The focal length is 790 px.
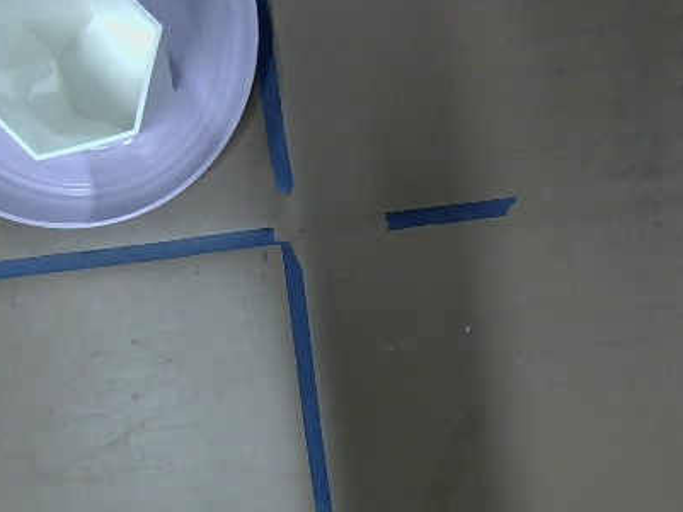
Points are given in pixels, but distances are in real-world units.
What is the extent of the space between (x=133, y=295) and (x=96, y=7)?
15.4 cm

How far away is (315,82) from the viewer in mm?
434

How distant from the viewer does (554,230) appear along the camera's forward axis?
45.5cm

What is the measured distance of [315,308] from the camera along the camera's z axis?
0.454 m

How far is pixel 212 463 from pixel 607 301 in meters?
0.252

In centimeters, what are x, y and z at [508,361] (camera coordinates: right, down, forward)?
(9.9, 6.3, 46.5)

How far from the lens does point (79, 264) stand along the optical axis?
442mm

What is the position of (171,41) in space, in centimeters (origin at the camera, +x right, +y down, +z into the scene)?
(-9.1, -11.4, 42.3)

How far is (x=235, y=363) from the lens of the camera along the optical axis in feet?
1.495

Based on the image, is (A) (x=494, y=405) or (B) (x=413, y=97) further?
(A) (x=494, y=405)

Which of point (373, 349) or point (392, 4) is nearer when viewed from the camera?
point (392, 4)

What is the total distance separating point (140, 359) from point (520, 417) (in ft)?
0.747

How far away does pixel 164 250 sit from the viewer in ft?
1.455

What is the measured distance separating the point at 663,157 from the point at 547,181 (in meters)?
0.067

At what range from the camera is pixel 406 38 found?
434mm

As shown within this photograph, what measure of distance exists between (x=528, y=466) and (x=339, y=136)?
0.751 feet

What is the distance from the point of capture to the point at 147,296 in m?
0.447

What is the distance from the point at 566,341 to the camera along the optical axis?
0.465 meters

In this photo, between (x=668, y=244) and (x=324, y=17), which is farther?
(x=668, y=244)

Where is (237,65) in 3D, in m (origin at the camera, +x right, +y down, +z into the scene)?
(-0.054, -0.100, 0.416)

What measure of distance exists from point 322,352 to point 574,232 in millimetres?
161
